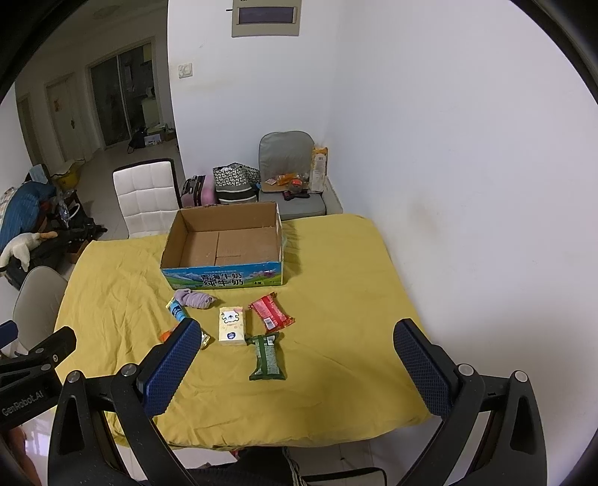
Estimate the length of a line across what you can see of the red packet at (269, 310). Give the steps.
Physical size ≈ 9.9 cm
Edge pixels: (260, 298), (282, 328)
Size in the image = √((282 - 260)² + (328 - 298)²) = 37 px
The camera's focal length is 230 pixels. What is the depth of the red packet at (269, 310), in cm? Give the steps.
Distance = focal length · physical size / size in the image = 230 · 9.9 / 37 = 61.5 cm
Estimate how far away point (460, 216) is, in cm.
41.1
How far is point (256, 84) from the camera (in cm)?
111.8
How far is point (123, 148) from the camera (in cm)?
310.3
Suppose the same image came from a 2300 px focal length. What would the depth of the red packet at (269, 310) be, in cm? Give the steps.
Distance = focal length · physical size / size in the image = 2300 · 9.9 / 37 = 615.4 cm
